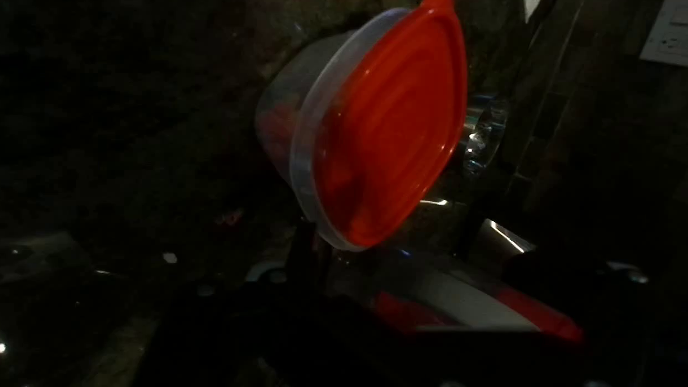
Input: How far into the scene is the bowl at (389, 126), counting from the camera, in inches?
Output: 10.7 in.
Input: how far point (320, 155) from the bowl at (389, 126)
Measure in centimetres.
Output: Estimated: 6.7 cm.
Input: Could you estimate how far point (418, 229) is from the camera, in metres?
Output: The depth is 0.645 m.
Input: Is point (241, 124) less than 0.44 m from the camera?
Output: yes
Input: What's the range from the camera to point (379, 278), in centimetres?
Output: 40.8 cm.
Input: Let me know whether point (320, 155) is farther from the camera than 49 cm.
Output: no
